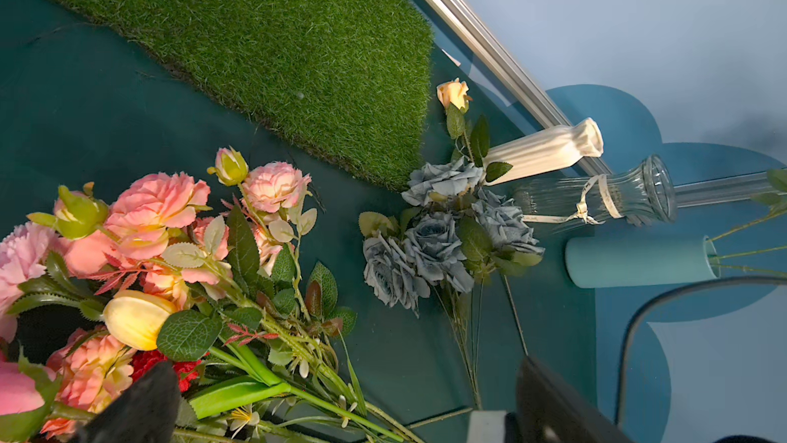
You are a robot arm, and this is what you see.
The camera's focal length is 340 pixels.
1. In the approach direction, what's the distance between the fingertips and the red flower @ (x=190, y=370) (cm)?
9.1 cm
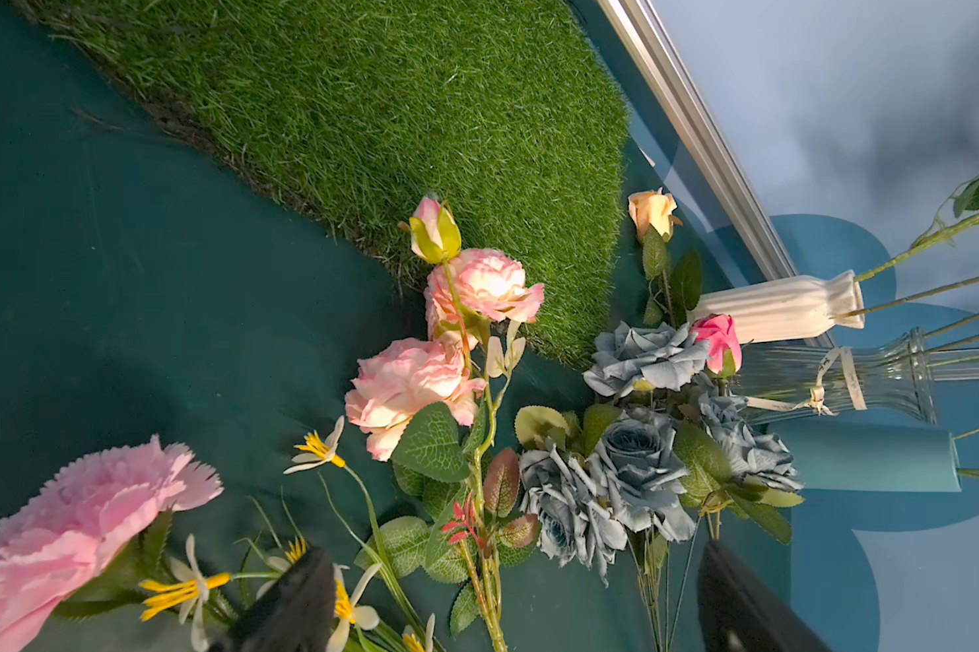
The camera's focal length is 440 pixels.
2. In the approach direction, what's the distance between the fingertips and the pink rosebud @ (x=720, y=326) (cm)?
28.7 cm
